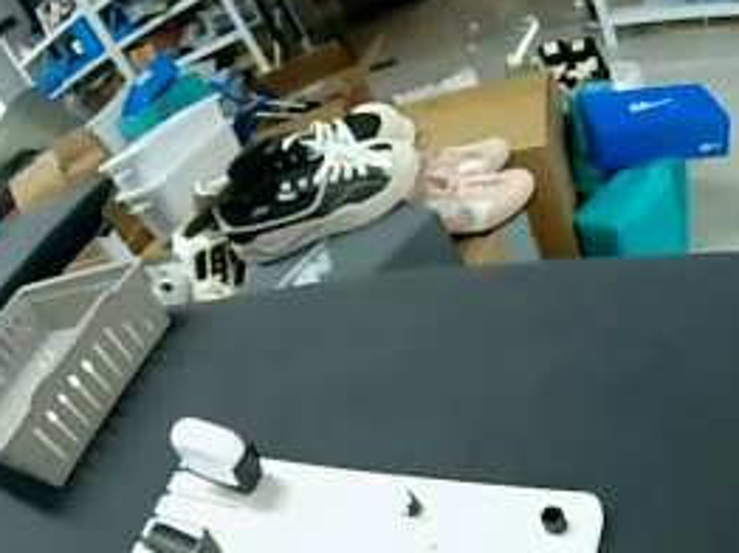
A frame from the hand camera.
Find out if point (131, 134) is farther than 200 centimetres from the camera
Yes.

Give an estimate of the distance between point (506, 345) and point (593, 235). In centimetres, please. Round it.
88 centimetres.

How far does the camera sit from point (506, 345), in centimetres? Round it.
37 centimetres.

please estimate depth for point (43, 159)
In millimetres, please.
2218 millimetres.

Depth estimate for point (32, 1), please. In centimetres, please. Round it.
436 centimetres.

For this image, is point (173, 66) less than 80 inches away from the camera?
No.

